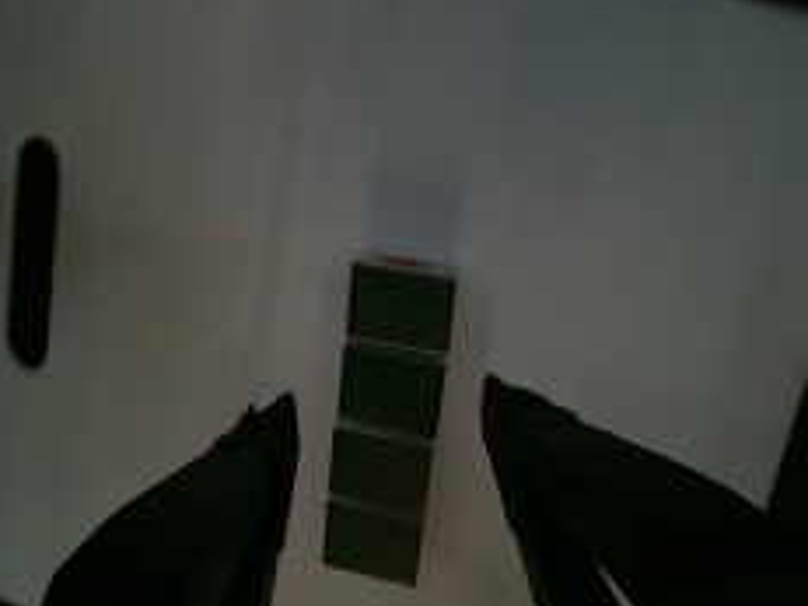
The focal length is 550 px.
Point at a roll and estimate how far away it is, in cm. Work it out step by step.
Position in the image: (386, 411)
Endpoints: (342, 413), (436, 423)
Span in the image = √((436 − 342)² + (423 − 413)²) = 95 px
Actual span ≈ 3.4 cm
Depth = focal length × actual span ÷ span in the image = 550 × 3.4 ÷ 95 = 19.7 cm
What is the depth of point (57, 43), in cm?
21.6
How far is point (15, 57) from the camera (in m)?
0.220
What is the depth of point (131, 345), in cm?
22.9
